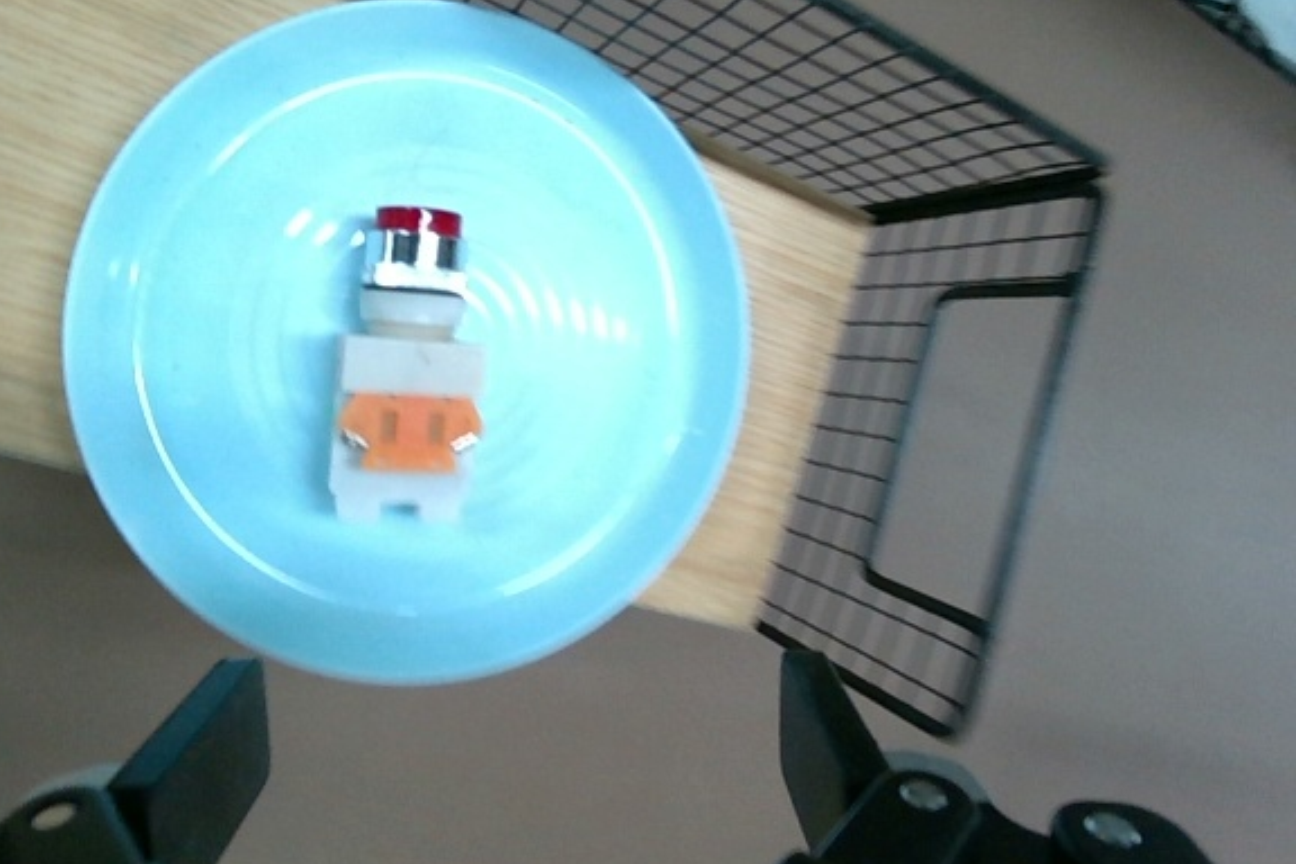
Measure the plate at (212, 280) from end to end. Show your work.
True span ≈ 18.4 cm
Opposite edges: (64, 342), (748, 342)
Apparent span = 748 - 64 = 684 px
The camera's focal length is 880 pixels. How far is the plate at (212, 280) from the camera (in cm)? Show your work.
Distance from the camera = focal length · true span / apparent span = 880 · 18.4 / 684 = 23.7 cm
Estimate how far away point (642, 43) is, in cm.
45.1
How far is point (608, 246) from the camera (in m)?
0.266
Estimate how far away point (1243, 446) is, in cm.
63.7
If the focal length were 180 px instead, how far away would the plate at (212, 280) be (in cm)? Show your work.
Distance from the camera = focal length · true span / apparent span = 180 · 18.4 / 684 = 4.8 cm
